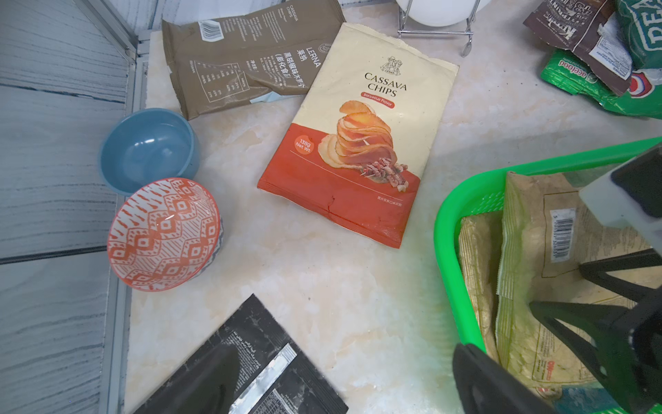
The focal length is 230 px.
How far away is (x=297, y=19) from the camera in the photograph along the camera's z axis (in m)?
0.379

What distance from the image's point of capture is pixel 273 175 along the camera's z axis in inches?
11.53

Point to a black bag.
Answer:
[243,365]

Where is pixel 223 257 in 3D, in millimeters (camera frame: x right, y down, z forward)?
(-142, 45, 286)

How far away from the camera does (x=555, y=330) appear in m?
0.178

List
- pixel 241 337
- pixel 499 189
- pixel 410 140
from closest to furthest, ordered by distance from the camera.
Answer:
pixel 499 189
pixel 241 337
pixel 410 140

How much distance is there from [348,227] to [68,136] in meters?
0.369

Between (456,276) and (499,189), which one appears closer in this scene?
(456,276)

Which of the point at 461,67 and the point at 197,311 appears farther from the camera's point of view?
the point at 461,67

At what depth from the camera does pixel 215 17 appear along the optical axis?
0.379m

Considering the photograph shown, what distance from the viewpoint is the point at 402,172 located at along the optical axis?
0.306m

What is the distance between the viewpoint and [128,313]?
271 millimetres

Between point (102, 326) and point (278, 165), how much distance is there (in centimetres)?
26.6

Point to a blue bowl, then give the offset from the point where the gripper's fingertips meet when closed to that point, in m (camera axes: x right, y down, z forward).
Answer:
(150, 150), offset (-0.254, -0.136, 0.217)

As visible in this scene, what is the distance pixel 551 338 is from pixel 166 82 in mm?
572

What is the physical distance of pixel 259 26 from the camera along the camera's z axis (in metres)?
0.371

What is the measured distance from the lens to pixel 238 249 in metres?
0.289

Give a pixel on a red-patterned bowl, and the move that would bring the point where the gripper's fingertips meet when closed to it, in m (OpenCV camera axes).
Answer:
(165, 233), offset (-0.204, -0.034, 0.176)

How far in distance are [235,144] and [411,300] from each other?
12.05 inches

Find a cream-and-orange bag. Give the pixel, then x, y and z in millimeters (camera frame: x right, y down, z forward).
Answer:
[358,136], at (28, -103, 313)

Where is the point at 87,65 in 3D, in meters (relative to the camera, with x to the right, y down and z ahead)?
(-0.359, -0.205, 0.332)
